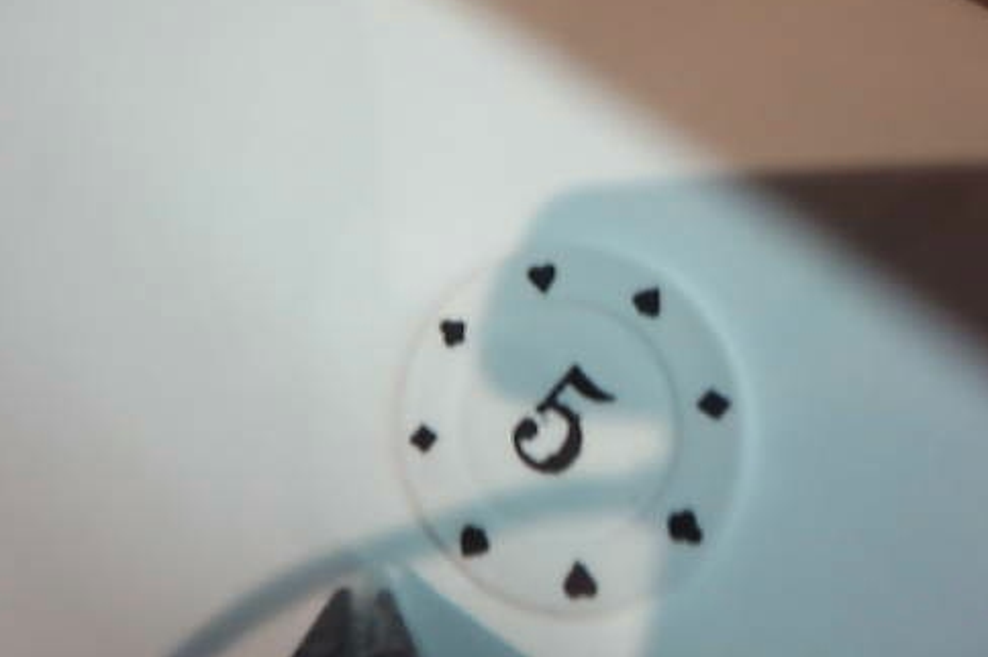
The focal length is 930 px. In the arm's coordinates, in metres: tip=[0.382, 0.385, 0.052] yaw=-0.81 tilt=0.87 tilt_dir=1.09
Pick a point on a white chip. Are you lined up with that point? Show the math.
White chip: at (572, 431)
Where the gripper would land if lowered straight down: (400, 584)
Gap right in the picture ≈ 0.020 m
Gap up in the picture ≈ 0.017 m
Picture right, in the arm's axes = (cos(yaw), sin(yaw)) = (cos(-0.81), sin(-0.81)) = (0.689, -0.724)
Picture up, in the arm's axes = (-sin(yaw), cos(yaw)) = (0.724, 0.689)
Move = gap right * picture right + gap up * picture up = 0.020 * (0.689, -0.724) + 0.017 * (0.724, 0.689) = (0.026, -0.003) m
Target = tip + move = (0.382, 0.385) + (0.026, -0.003) = (0.408, 0.382) m
Length of the move = sqrt(0.026^2 + (-0.003)^2) = 0.026 m
Lined up (within 0.02 m)? 0.026 >= 0.02, so no
